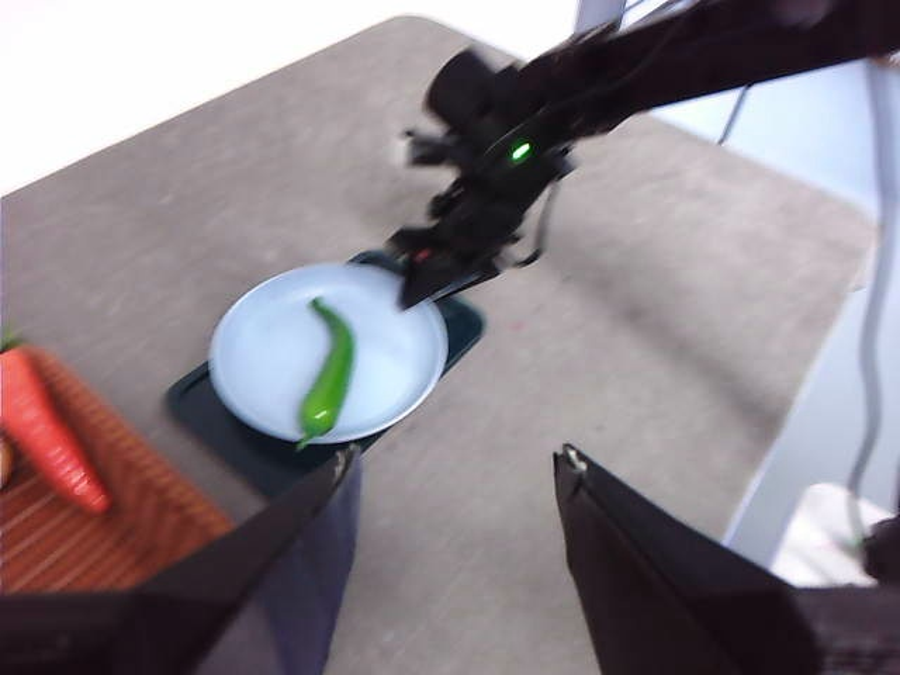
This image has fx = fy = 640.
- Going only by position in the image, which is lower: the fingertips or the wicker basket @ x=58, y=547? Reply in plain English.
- In the image, the wicker basket @ x=58, y=547 appears lower than the fingertips.
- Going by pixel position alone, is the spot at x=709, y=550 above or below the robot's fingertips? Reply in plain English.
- In the picture, the spot at x=709, y=550 is below the robot's fingertips.
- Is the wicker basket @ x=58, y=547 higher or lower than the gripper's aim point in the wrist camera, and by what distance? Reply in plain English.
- 23cm down.
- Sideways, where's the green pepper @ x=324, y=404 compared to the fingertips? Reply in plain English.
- 11cm left, roughly.
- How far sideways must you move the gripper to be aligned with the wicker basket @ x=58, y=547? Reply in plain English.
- Looks like 28cm left.
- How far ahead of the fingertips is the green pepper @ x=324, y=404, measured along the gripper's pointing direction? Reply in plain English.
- I'd say 36cm.
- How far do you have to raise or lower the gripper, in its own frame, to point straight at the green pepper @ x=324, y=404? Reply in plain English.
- Move the gripper 16cm down.
